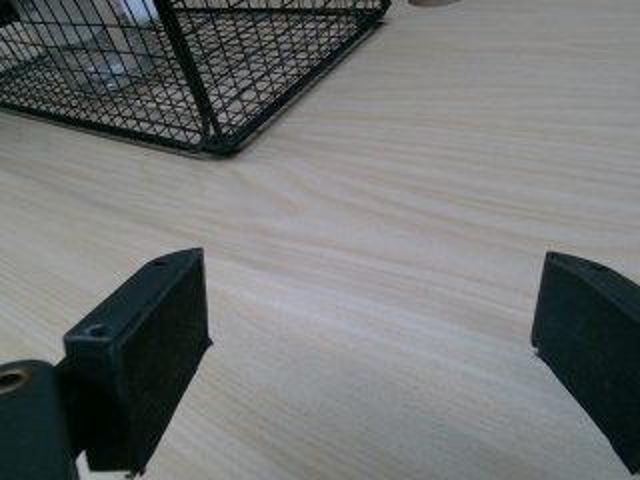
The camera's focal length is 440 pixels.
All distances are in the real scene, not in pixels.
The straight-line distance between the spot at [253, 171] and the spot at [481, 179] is four inches.
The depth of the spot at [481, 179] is eight inches.
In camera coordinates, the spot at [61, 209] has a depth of ten inches.
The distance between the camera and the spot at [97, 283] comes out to eight inches.
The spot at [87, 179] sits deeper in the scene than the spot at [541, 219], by four inches.
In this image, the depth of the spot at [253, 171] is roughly nine inches.
